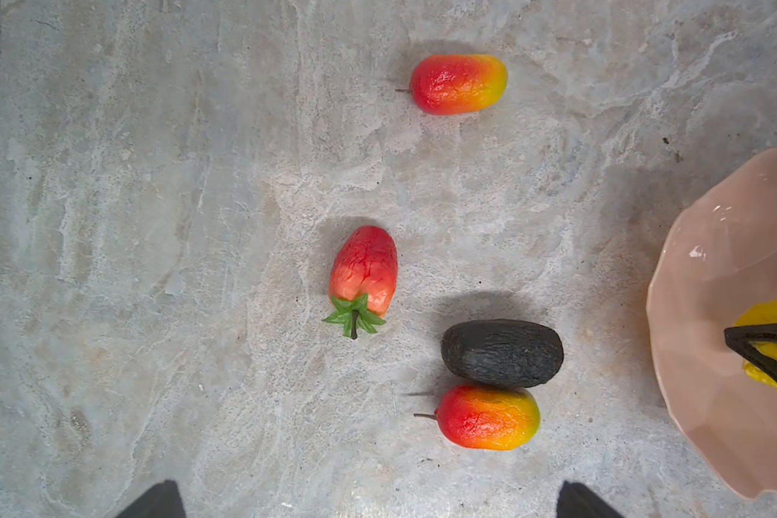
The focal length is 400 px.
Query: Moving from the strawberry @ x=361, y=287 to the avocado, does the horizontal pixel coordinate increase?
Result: yes
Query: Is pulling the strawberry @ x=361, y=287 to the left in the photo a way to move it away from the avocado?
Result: yes
